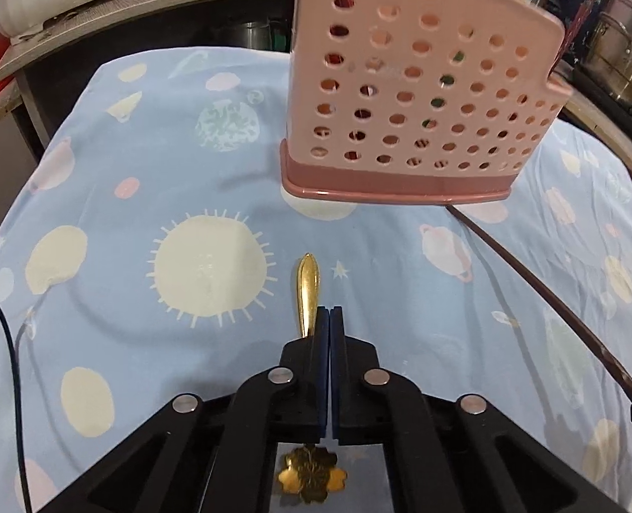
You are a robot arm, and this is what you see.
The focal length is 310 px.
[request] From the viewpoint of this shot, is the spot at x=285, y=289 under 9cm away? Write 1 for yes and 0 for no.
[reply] 0
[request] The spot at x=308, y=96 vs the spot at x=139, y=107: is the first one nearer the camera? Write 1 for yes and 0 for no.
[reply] 1
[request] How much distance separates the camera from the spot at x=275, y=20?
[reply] about 58.1cm
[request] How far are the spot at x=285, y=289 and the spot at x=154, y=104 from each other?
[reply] about 19.0cm
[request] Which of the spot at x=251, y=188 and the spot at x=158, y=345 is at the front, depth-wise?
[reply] the spot at x=158, y=345
